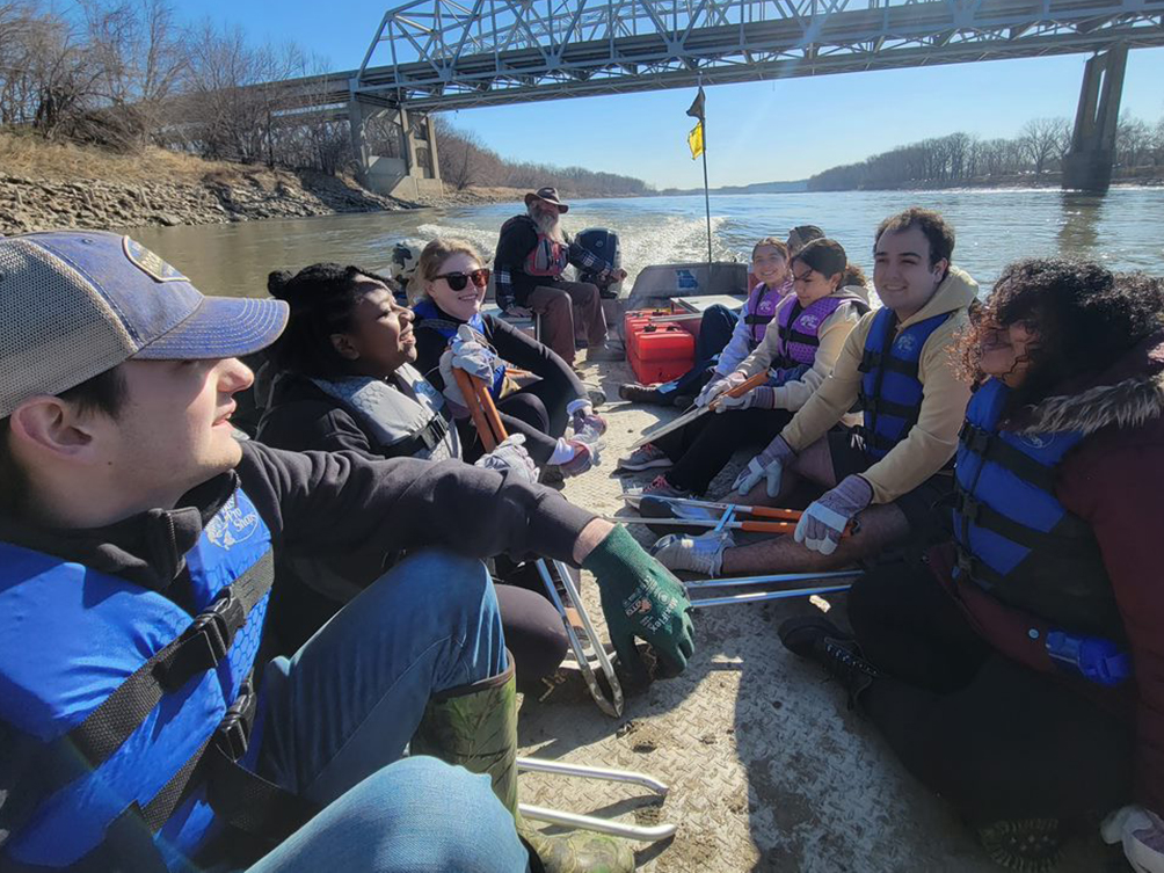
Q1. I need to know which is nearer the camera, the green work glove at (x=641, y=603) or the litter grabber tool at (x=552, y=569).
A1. green work glove

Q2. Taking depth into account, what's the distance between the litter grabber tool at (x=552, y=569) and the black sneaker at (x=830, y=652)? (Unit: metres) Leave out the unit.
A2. 0.57

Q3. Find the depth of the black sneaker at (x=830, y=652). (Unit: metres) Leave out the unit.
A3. 1.27

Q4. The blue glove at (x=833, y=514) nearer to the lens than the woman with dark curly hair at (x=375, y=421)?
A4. no

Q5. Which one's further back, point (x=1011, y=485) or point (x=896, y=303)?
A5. point (x=896, y=303)

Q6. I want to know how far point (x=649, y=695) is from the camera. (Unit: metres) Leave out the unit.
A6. 1.28

